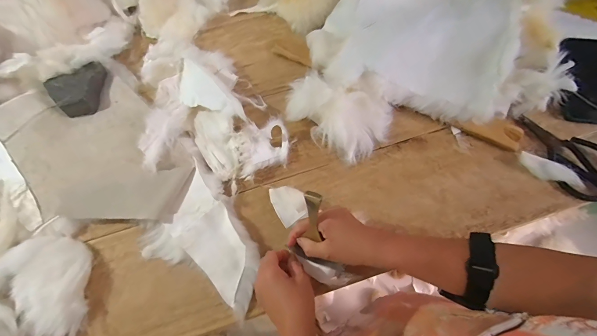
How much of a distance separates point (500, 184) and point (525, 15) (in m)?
0.33

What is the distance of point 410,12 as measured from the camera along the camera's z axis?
55.7cm

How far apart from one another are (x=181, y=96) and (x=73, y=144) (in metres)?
0.21

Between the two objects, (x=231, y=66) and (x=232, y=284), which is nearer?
(x=232, y=284)

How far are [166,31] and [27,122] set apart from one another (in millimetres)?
326

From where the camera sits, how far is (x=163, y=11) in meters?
0.62

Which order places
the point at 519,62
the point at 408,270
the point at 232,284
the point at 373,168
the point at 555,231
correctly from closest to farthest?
the point at 408,270 → the point at 232,284 → the point at 373,168 → the point at 519,62 → the point at 555,231

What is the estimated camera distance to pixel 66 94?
53.5cm

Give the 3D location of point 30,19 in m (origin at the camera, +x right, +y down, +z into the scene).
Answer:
(-0.526, -0.290, 0.551)

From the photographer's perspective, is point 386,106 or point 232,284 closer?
point 232,284

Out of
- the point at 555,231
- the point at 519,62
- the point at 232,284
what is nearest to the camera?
the point at 232,284

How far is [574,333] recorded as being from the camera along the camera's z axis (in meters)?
0.21

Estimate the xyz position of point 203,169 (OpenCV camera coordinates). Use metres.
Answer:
(-0.163, 0.003, 0.486)

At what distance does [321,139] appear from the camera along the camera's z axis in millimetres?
499

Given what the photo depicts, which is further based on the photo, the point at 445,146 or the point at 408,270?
the point at 445,146

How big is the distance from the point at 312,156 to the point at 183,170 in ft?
0.74

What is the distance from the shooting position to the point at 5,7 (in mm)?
540

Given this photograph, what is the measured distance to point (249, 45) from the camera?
628 millimetres

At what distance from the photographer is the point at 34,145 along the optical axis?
1.692 feet

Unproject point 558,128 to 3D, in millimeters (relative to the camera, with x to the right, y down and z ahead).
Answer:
(479, -73, 519)

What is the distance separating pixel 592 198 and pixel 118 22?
96.5 centimetres

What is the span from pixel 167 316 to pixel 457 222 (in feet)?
1.57

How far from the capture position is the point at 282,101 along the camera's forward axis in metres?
0.55
